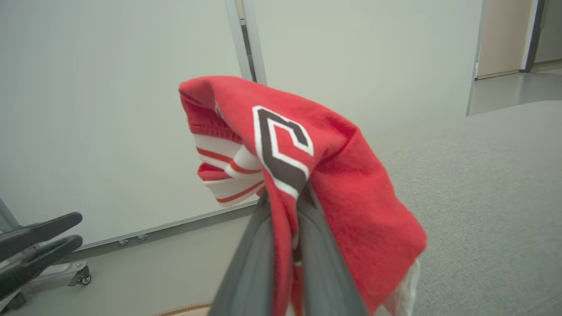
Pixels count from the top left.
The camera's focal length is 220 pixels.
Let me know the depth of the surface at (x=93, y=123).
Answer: 70.4 centimetres
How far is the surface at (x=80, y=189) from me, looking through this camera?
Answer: 76.7 centimetres
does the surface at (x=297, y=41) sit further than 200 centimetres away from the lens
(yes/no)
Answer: No
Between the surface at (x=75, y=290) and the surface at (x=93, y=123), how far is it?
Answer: 60.9 centimetres
